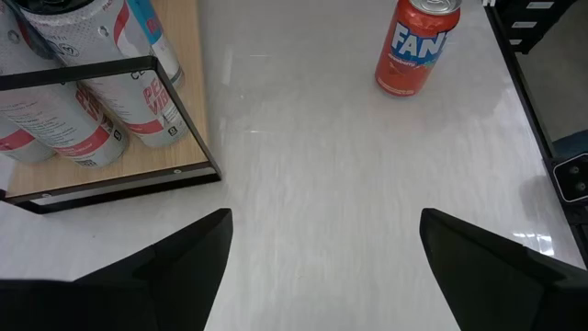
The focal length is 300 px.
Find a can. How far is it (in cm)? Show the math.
Location: (425, 18)
Endpoints: (387, 34), (441, 52)
Span in the image = √((441 − 387)² + (52 − 34)²) = 57 px
True span ≈ 6.0 cm
Distance = focal length × true span ÷ span in the image = 300 × 6.0 ÷ 57 = 31.6 cm
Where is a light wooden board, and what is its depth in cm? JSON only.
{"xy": [56, 174], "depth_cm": 28.9}
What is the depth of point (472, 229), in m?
0.085
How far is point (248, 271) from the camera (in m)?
0.296
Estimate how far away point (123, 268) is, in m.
0.063
